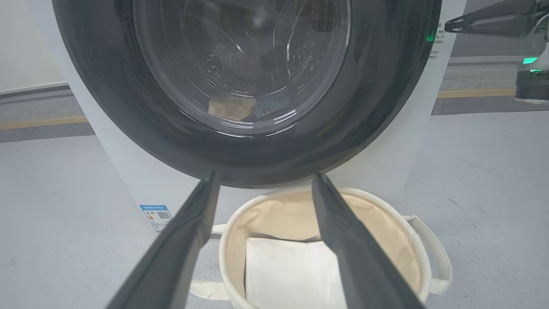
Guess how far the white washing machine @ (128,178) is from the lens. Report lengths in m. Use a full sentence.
The white washing machine @ (128,178) is at a depth of 0.503 metres.

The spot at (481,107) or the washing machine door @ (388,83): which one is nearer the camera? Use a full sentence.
Of the washing machine door @ (388,83) and the spot at (481,107), the one nearer the lens is the washing machine door @ (388,83).

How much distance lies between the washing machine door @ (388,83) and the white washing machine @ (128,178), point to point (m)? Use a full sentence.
Between the washing machine door @ (388,83) and the white washing machine @ (128,178), the distance is 0.531 metres.

